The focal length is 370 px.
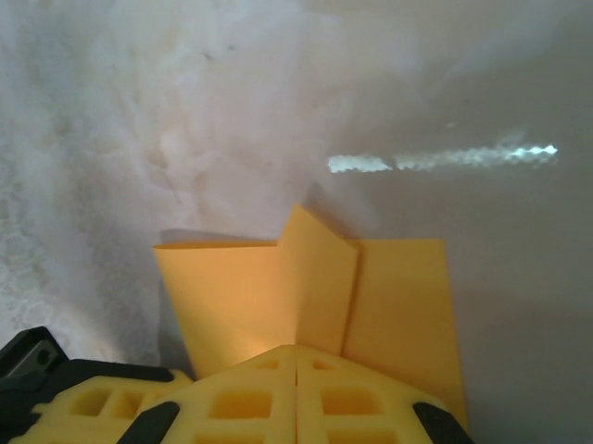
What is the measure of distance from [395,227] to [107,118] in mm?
102

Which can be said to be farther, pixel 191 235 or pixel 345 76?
pixel 191 235

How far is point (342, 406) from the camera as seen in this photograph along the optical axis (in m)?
0.071

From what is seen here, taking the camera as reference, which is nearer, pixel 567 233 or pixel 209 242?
pixel 567 233

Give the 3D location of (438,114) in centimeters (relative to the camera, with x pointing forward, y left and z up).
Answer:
(5.4, -2.1, 1.7)

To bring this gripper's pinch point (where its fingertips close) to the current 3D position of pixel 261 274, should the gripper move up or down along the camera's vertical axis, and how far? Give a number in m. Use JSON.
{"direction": "up", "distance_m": 0.024}

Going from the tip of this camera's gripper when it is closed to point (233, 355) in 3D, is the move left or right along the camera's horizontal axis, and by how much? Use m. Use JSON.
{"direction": "left", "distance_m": 0.019}

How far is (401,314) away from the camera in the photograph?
0.221 ft

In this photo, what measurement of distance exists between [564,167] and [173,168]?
3.47 inches

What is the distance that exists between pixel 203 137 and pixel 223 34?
0.94 inches

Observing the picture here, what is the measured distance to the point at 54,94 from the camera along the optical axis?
14.0cm

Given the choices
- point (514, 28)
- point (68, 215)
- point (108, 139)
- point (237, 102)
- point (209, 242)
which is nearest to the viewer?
point (514, 28)

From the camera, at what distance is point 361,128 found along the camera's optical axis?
0.205 feet

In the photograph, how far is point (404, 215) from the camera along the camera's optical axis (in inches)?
2.42

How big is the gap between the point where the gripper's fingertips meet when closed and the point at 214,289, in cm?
3.1

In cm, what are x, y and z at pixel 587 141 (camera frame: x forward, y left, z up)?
(4.4, -3.6, 1.0)

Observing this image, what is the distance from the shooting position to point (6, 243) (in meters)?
0.265

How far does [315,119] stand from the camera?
2.67 inches

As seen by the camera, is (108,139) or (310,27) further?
(108,139)

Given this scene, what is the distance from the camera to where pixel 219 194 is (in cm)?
9.1

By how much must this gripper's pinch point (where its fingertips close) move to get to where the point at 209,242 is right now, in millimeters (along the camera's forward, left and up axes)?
(6, 24, 31)

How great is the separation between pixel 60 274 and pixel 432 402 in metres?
0.203

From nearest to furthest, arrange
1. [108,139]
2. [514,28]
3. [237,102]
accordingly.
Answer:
[514,28]
[237,102]
[108,139]

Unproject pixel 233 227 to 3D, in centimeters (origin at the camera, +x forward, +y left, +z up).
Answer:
(9.1, 1.6, 0.0)

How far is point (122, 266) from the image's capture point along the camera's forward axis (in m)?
0.141

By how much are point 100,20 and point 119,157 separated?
1.58 inches

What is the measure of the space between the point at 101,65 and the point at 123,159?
29 mm
